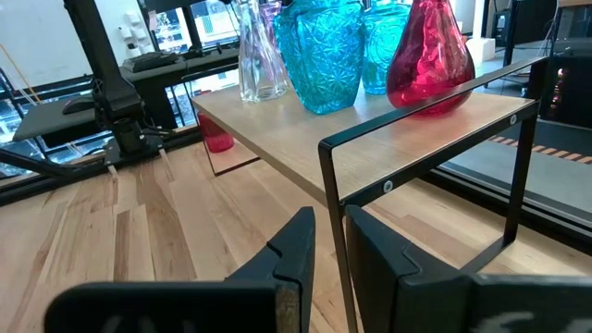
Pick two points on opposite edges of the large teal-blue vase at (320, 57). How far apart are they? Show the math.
True size: about 7.4 cm
Edges: (283, 57), (362, 57)
Size in the image = 362 - 283 = 79 px
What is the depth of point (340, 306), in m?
0.272
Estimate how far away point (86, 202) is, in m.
0.545
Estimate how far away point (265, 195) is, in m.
0.465
